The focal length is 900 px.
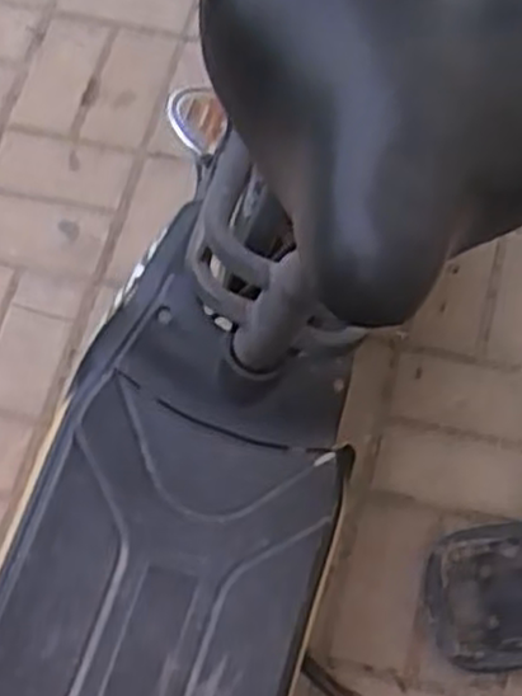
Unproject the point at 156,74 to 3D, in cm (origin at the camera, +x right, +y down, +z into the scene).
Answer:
(-15.2, -41.1, 145.1)

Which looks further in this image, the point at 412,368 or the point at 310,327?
the point at 412,368

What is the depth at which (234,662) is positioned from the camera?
2.469 feet

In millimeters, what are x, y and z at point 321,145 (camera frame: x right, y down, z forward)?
(31, -99, 457)

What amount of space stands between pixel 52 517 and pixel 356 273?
0.434 meters

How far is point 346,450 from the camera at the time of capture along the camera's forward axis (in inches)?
33.77

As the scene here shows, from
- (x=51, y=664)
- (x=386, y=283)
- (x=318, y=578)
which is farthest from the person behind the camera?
(x=318, y=578)

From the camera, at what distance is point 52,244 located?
4.319ft

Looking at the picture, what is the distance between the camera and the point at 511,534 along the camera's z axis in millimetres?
1008

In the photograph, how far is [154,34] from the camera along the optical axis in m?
1.468

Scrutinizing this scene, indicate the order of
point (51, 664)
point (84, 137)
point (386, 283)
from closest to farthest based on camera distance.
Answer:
point (386, 283)
point (51, 664)
point (84, 137)

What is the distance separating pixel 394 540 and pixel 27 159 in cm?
76.7

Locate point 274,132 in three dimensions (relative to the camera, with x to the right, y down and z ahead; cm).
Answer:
(0.9, -10.9, 47.7)

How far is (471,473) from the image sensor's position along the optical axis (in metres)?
1.098

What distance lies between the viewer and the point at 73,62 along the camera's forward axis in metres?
1.486

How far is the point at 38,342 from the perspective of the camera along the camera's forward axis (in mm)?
1236

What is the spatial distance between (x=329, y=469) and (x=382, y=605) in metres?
0.281

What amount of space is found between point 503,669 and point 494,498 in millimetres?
217

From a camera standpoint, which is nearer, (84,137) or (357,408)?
(357,408)

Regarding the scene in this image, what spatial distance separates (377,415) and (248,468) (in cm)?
34.0

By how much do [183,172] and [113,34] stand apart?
11.57 inches

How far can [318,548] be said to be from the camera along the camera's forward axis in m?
0.803

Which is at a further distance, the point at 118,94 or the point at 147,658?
the point at 118,94
